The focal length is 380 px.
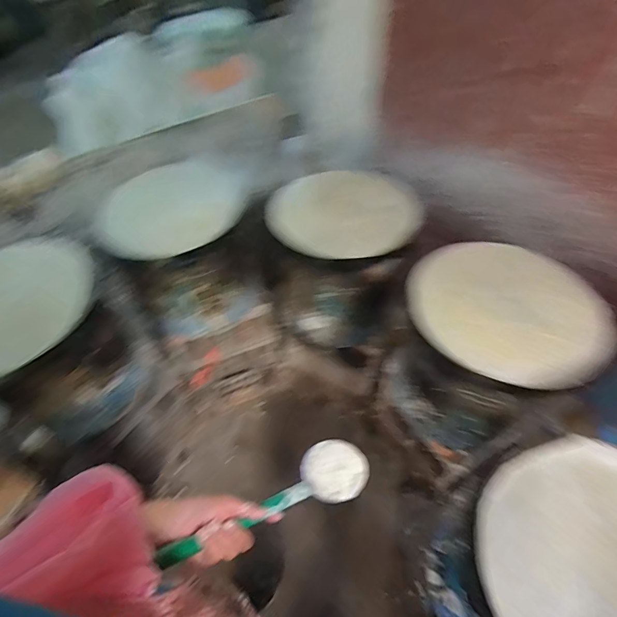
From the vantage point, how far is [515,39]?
0.971m

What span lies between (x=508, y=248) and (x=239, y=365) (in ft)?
3.759

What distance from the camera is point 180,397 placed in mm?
1567

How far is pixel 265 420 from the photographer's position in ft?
5.160

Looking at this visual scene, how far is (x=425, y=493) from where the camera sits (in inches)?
53.25

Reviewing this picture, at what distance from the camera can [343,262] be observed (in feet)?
3.083

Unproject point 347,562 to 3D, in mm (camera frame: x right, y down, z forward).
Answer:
(125, 816, 1215)

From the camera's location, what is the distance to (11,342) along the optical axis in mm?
804

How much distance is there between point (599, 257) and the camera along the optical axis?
1.129m

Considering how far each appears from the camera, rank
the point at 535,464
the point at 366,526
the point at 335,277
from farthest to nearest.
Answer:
the point at 366,526 → the point at 335,277 → the point at 535,464

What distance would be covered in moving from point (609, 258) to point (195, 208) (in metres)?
1.434

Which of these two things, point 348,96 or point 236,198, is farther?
point 236,198

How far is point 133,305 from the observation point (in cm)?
146.2

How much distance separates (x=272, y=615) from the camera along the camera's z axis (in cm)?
117.5

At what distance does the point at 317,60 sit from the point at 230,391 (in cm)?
129.3

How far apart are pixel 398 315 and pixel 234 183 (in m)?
0.823

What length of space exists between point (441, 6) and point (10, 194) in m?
1.351

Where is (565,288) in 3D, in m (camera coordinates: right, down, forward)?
(0.560, -0.045, 0.826)

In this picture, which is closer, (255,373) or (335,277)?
(335,277)

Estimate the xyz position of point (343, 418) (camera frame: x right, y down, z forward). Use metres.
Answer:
(0.145, 0.449, 1.545)

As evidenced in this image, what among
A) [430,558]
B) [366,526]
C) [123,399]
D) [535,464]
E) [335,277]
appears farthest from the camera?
[366,526]

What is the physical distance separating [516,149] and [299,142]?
792 millimetres

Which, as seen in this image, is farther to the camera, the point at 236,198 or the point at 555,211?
the point at 236,198
